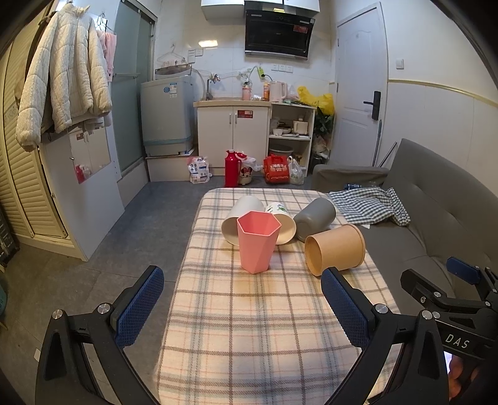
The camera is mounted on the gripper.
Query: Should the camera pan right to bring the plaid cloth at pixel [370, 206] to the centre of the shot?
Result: yes
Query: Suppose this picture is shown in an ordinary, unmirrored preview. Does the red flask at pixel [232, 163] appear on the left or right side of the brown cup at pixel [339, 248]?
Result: left
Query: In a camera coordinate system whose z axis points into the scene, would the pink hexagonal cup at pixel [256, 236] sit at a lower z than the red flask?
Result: yes
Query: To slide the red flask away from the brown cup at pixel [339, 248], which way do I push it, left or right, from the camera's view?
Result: left
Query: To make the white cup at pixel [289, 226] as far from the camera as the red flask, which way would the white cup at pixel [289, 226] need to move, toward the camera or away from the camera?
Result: away from the camera
